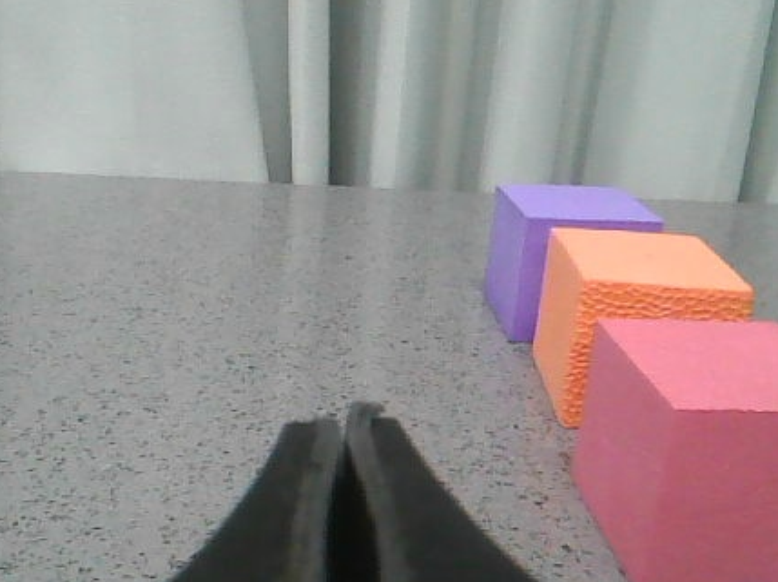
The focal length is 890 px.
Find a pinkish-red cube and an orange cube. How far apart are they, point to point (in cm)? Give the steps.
Pinkish-red cube: at (729, 455), depth ≈ 23.2 cm
Orange cube: at (604, 274), depth ≈ 31.7 cm
Offset across the image ≈ 4.7 cm
Depth offset = 31.7 - 23.2 = 8.5 cm
Total distance = √(offset across the image² + depth offset²) = √(4.7² + 8.5²) = 9.7 cm
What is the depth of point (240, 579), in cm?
7.7
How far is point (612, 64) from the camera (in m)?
0.663
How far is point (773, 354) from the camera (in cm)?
26.1
